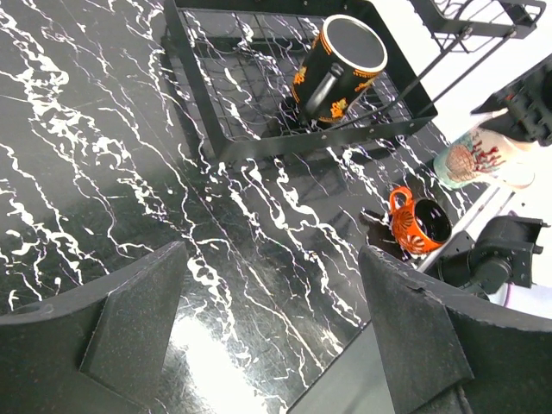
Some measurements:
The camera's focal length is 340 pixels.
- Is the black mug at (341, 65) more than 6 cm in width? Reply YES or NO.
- YES.
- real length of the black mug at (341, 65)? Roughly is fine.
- About 15 cm.
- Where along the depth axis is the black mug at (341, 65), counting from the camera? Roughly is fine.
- About 44 cm.
